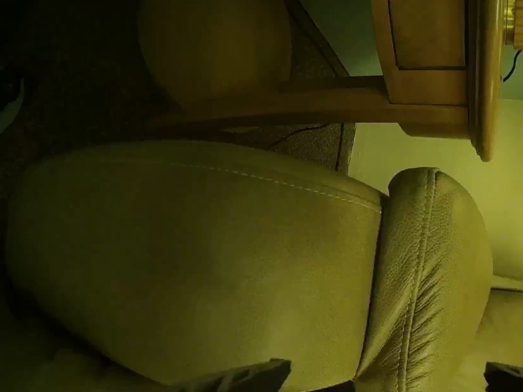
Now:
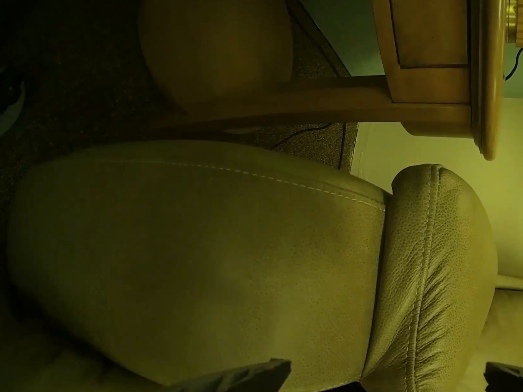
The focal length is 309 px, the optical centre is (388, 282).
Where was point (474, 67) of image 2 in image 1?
[471, 69]
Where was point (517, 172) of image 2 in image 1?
[514, 173]
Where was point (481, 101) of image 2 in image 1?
[478, 103]
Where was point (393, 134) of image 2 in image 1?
[390, 134]
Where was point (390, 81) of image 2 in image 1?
[387, 82]
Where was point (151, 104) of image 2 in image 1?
[149, 102]
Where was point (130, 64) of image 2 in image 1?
[129, 62]
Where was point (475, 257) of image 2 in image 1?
[470, 258]
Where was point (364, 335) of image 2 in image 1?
[360, 335]
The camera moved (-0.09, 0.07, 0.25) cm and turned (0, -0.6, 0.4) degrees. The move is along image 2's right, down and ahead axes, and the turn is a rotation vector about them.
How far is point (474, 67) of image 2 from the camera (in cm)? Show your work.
Match in image 1: (471, 69)
Lens distortion: too large to triangulate
Estimated depth ≈ 29.4 cm
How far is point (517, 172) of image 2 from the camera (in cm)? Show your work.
Match in image 1: (514, 173)
Lens distortion: small
Without the rotation = (514, 173) rotated by (0, 0.6, -0.4) degrees = (517, 172)
Shift in x = 517 - 517 = 0 px, too small to triangulate
Estimated depth ≈ 115.7 cm
